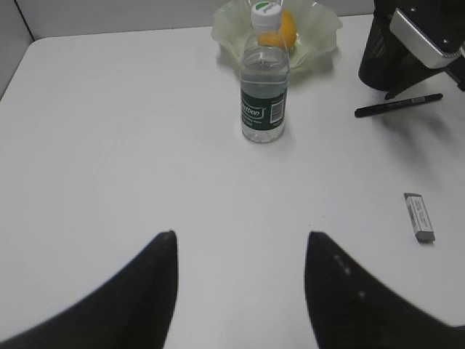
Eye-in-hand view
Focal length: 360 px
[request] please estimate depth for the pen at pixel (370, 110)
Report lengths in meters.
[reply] It's 0.509m away.
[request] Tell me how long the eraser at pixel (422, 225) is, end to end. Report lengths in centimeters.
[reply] I make the eraser at pixel (422, 225) about 5.7cm.
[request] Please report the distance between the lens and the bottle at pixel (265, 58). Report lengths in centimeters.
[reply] I'd say 39.7cm.
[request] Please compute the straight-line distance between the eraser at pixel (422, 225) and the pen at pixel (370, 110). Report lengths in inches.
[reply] It's about 7.4in.
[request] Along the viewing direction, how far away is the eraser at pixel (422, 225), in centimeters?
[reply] About 38.3cm.
